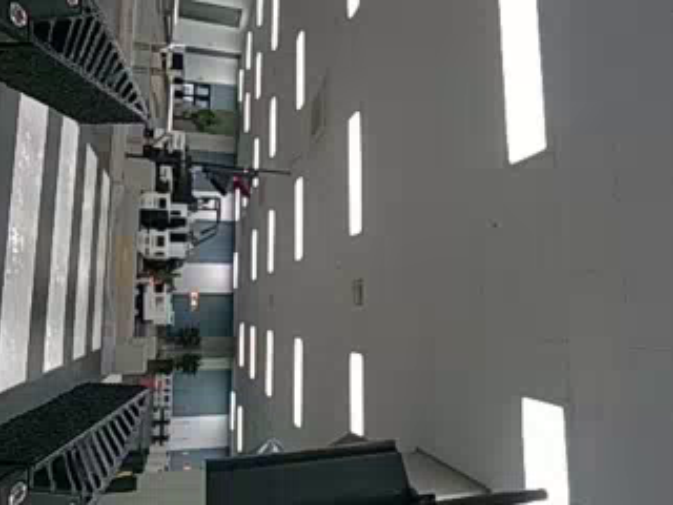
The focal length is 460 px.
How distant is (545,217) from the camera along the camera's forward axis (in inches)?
84.99

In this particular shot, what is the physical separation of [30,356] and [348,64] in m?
4.09

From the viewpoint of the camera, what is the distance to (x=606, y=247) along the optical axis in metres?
1.83

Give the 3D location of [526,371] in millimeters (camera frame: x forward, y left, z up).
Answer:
(2249, -918, -575)

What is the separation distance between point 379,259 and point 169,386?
10311 mm

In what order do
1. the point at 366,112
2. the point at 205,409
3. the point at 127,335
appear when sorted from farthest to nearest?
the point at 205,409 > the point at 127,335 > the point at 366,112

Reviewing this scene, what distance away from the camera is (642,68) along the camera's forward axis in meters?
1.70

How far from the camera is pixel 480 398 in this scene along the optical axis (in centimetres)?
259.6

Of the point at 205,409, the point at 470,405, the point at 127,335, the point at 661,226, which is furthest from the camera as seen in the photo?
the point at 205,409

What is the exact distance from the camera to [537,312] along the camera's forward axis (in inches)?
86.45

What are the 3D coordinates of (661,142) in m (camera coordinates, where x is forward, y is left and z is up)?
(1.628, -1.129, 0.386)

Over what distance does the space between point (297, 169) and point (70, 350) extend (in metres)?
4.09

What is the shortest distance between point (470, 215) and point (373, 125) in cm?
182.3

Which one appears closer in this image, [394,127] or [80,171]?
[394,127]

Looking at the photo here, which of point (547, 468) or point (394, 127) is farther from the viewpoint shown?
point (394, 127)

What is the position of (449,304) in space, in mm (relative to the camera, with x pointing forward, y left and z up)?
(2938, -710, -327)

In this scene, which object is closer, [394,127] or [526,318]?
[526,318]

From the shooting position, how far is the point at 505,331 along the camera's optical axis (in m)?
2.42

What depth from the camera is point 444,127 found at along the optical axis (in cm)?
303.6

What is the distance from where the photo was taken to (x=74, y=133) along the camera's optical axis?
4.13 m

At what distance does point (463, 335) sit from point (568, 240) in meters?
0.97

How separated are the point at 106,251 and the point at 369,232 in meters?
3.77

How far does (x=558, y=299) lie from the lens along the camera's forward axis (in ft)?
6.80
